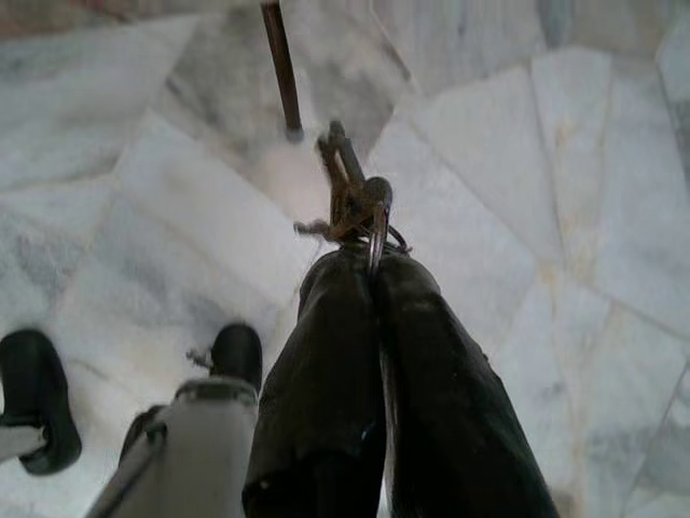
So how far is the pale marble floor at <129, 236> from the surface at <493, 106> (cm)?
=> 60.5
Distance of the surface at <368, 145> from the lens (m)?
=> 0.675
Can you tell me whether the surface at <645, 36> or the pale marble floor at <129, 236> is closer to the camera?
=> pale marble floor at <129, 236>
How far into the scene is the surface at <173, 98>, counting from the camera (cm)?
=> 63.9
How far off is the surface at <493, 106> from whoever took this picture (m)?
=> 0.707
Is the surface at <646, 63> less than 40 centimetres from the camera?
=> no
